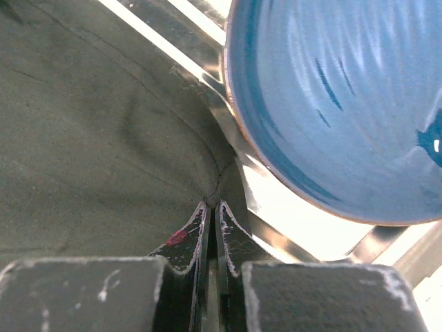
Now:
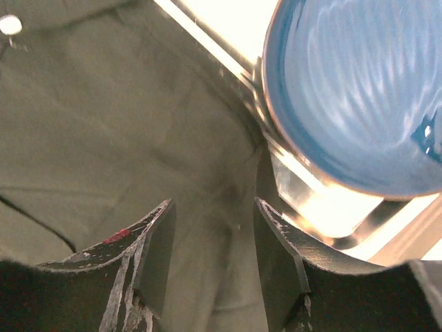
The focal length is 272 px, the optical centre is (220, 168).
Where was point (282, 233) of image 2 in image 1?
on the gripper
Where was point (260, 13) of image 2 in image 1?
out of view
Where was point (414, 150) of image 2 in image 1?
[428, 161]
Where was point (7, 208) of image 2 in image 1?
out of view
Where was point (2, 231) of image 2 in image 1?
out of view
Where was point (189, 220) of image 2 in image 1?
hidden
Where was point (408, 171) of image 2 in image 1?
[421, 188]
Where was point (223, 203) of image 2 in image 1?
hidden
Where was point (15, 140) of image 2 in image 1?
out of view
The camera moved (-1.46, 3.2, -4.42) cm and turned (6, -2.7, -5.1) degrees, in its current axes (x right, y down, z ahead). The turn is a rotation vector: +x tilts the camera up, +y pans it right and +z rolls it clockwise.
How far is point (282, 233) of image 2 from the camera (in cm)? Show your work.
Same point in image 1: it moves with the camera, so can't triangulate
Estimated depth: about 9.6 cm
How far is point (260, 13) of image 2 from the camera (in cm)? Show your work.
Same point in image 1: out of view, so can't triangulate
Estimated depth: about 18.9 cm
